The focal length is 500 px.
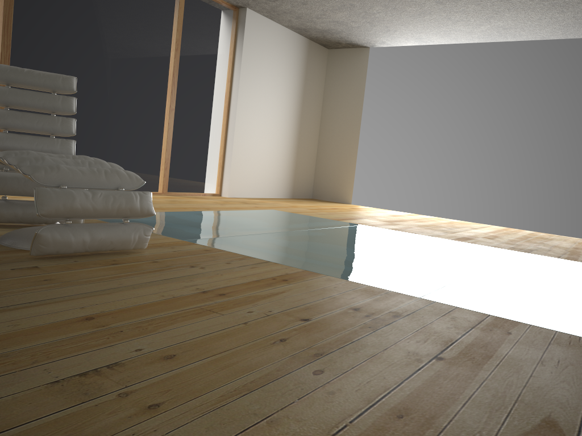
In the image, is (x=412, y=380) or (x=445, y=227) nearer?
(x=412, y=380)

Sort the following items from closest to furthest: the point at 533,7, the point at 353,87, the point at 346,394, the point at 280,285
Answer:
the point at 346,394 < the point at 280,285 < the point at 533,7 < the point at 353,87

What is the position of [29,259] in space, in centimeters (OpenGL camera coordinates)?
(-109, -23, -210)

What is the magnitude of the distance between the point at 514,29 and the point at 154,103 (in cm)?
439

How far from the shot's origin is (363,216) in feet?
19.8

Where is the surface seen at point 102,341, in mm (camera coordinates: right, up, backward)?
(-488, -358, -1301)

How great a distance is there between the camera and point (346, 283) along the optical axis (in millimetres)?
2297

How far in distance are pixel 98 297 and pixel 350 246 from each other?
6.73 feet

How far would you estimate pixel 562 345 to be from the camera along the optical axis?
1.70 metres

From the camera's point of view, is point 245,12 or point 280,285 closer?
point 280,285

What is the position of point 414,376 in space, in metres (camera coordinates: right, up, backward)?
(0.32, -0.45, -1.30)

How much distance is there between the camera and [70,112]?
138 inches

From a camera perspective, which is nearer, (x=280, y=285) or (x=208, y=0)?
(x=280, y=285)

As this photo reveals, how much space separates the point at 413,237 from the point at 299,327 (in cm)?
301

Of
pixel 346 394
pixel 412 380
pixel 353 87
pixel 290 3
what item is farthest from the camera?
pixel 353 87

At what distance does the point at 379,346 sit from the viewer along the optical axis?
58.7 inches

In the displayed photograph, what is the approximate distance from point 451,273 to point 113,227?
1.82 meters

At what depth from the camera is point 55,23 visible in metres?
4.57

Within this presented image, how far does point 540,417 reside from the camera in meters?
1.14

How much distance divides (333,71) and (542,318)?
21.8ft

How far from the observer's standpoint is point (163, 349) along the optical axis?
1289 mm

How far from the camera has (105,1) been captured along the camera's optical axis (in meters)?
4.95

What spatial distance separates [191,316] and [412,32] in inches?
240
